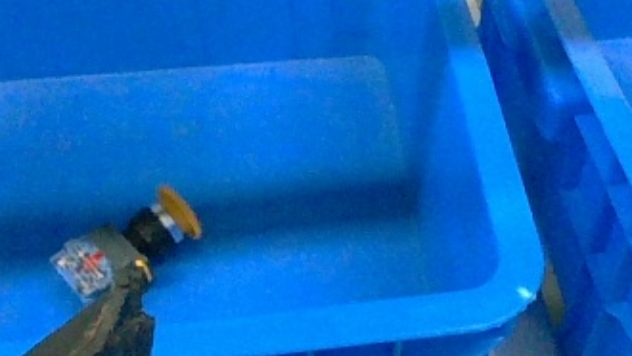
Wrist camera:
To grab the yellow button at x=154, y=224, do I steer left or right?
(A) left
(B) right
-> (A)
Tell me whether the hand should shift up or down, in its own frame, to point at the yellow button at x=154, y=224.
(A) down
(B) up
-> (A)
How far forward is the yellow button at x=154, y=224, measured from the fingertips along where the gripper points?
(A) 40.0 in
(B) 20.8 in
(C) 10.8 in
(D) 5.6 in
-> (C)
